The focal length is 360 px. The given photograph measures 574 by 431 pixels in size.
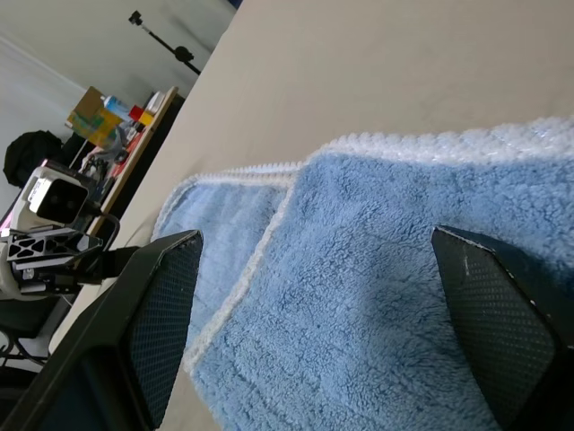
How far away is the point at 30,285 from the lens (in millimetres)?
322

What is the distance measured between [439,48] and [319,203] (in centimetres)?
9.7

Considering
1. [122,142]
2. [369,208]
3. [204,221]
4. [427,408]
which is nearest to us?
[427,408]

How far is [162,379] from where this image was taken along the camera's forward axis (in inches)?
2.75

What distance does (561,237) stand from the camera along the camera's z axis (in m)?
0.081

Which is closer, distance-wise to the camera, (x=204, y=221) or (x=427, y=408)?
(x=427, y=408)

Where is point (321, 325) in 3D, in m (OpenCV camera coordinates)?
(0.013, 0.035, 0.114)

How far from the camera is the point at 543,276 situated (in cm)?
6.7

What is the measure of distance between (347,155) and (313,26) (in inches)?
8.85

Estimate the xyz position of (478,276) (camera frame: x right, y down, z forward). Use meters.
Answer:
(0.042, 0.013, 0.075)

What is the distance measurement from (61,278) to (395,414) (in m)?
0.339

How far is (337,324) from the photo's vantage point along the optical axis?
11.0cm

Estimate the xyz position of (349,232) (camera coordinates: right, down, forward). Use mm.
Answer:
(24, 5, 124)

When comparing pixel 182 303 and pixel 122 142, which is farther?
pixel 122 142

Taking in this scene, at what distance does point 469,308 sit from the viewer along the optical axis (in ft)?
0.255

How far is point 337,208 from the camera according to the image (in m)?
0.134

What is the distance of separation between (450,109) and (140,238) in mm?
383

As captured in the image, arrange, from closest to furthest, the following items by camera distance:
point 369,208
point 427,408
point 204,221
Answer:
point 427,408, point 369,208, point 204,221

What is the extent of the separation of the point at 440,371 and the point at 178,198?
313mm

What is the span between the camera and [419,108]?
0.502ft

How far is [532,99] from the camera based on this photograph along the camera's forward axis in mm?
112

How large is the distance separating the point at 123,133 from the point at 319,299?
4.878 feet

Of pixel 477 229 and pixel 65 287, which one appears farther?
pixel 65 287
